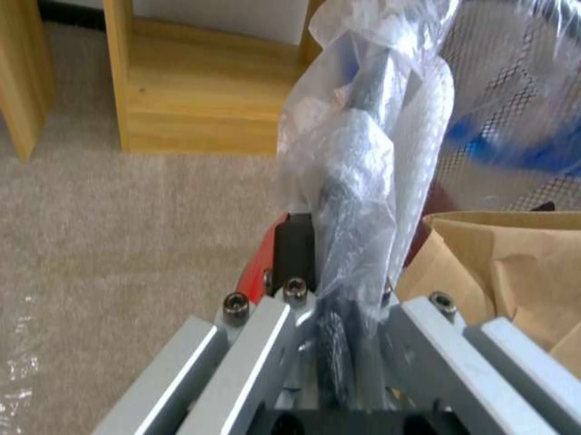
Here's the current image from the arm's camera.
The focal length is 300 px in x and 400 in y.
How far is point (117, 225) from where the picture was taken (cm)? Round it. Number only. 58
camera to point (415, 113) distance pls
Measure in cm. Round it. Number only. 13
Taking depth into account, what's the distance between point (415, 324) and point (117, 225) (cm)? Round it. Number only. 63
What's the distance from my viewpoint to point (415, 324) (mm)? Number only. 83
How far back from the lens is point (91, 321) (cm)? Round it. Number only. 48
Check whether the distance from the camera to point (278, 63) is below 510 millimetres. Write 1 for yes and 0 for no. 0
